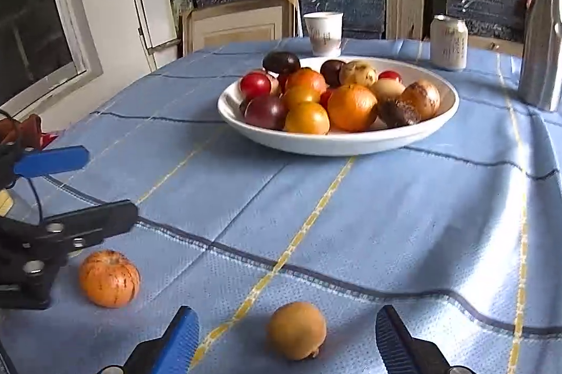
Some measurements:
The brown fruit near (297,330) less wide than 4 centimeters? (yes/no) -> yes
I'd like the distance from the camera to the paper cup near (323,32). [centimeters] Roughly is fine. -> 50 centimeters
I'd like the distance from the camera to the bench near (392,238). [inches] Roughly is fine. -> 8 inches
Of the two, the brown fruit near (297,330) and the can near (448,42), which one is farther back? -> the can
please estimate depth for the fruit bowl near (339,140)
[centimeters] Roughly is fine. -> 23 centimeters
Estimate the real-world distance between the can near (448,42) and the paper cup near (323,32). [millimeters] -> 223 millimeters
